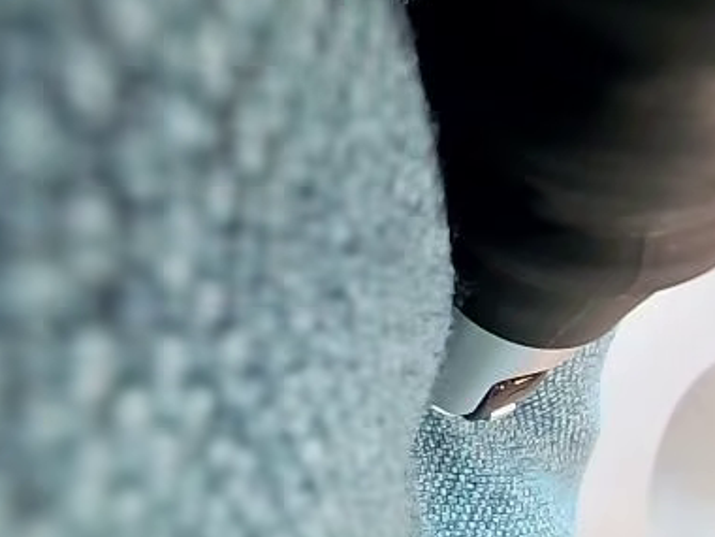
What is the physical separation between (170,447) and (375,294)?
0.04 meters

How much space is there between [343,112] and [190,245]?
26mm

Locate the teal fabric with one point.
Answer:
(61, 298)

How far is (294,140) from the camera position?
7.0 cm

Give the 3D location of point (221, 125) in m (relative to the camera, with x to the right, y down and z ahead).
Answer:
(-0.015, -0.016, 0.065)

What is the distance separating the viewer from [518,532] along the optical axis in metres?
0.11

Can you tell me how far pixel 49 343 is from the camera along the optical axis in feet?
0.18

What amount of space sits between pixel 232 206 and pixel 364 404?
34mm

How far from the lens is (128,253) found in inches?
2.36

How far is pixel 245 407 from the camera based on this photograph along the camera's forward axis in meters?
0.07

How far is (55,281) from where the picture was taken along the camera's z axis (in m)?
0.06

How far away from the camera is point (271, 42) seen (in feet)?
0.21

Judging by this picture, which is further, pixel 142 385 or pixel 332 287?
pixel 332 287

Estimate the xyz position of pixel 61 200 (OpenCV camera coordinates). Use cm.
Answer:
(-3.0, -0.7, 5.7)

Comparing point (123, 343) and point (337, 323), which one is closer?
point (123, 343)

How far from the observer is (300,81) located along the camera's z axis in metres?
0.07

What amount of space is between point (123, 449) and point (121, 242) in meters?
0.02
